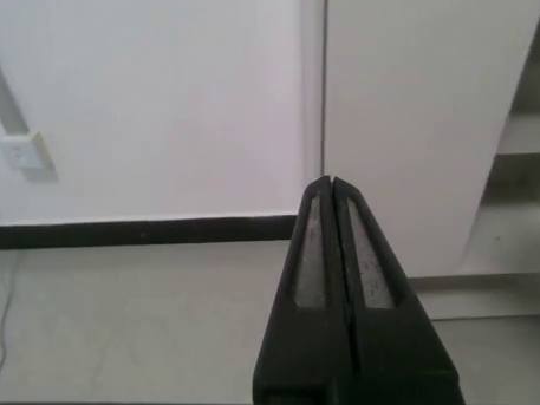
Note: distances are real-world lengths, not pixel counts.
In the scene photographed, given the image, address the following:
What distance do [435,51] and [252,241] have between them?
2.122 ft

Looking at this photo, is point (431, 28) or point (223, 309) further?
point (223, 309)

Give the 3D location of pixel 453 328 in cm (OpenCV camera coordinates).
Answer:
(39.5, 27.4, 78.8)

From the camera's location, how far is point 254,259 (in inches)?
37.24

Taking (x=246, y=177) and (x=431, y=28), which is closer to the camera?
(x=431, y=28)

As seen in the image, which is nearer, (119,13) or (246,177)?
(119,13)

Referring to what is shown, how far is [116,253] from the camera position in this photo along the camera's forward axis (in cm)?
98.7

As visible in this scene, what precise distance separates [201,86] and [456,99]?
50.1 centimetres

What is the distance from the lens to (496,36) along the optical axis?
0.458 m

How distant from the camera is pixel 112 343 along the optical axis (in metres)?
0.810

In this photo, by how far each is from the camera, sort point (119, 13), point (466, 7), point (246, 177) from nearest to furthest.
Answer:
point (466, 7) < point (119, 13) < point (246, 177)

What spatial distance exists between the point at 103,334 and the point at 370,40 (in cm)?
76.8

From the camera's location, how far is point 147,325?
2.735 ft

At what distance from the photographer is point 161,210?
3.142 ft

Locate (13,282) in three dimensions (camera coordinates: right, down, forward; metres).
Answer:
(-0.610, 0.192, 0.941)

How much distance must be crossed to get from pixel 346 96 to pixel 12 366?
0.826m

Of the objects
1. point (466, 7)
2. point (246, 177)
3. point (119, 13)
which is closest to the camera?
point (466, 7)

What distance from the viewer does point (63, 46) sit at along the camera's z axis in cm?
76.2

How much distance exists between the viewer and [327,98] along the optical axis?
50.4 centimetres

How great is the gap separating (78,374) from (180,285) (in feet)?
0.858

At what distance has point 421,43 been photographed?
1.527ft

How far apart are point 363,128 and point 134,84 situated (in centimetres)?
50.5

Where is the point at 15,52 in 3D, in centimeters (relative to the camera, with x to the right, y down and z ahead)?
(-49.1, -29.1, 76.9)
